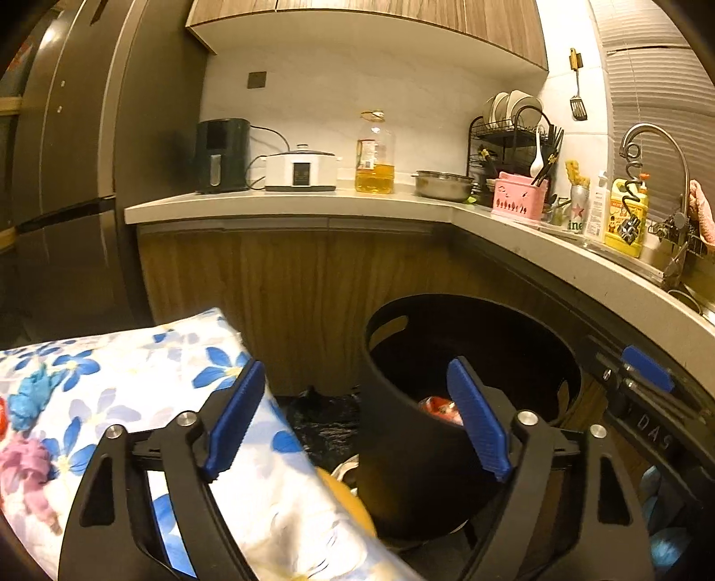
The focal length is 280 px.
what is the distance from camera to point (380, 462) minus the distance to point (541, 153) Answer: Something like -23.5 inches.
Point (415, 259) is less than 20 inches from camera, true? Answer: No
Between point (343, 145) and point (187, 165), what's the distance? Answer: I'd say 28.3 inches.
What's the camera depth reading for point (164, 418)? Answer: I'd say 8.1 inches.
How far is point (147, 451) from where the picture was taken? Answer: I'd say 2.2 inches.
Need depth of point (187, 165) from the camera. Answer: 38.2 inches or so.
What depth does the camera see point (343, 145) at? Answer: Roughly 44.4 inches from the viewpoint.
